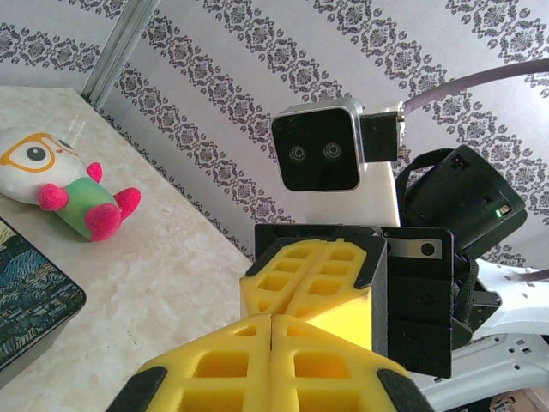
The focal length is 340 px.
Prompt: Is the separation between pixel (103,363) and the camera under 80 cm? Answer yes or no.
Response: Yes.

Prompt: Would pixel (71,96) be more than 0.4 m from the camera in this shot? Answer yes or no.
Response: Yes.

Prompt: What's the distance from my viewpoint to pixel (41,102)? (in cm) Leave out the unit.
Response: 62.6

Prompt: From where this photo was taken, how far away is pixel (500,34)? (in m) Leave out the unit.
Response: 0.551

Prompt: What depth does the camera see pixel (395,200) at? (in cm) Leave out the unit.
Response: 17.4

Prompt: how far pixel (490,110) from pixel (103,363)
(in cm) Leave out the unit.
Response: 71.1

